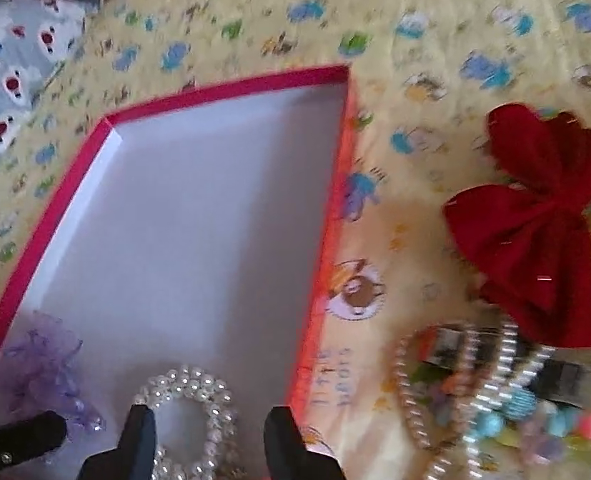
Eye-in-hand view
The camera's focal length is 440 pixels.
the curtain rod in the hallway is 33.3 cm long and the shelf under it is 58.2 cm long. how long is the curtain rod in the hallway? 33.3 cm
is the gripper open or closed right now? it's open
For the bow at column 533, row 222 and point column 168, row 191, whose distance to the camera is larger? I think point column 168, row 191.
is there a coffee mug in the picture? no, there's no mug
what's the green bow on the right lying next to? the bow is actually red, and it's lying next to a pile of beads.
